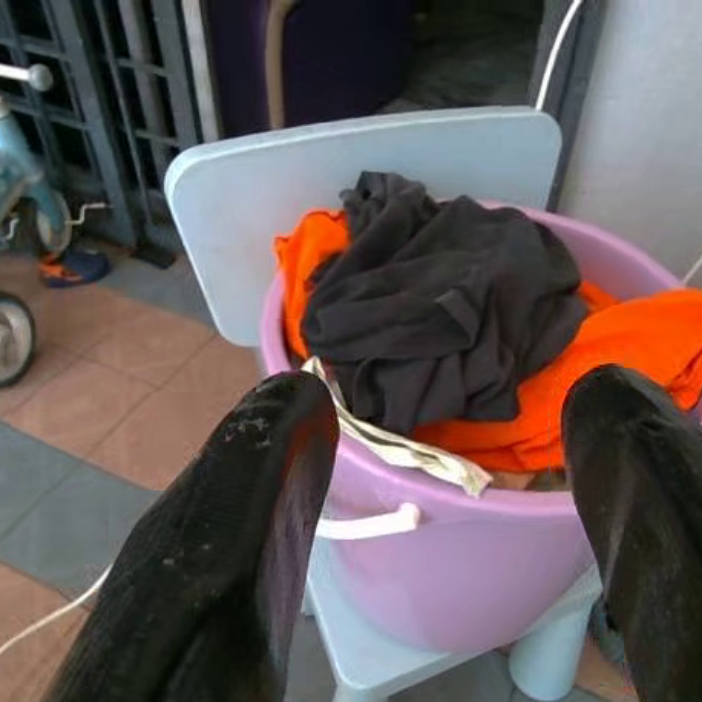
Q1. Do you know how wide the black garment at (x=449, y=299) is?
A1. ~6.5 inches

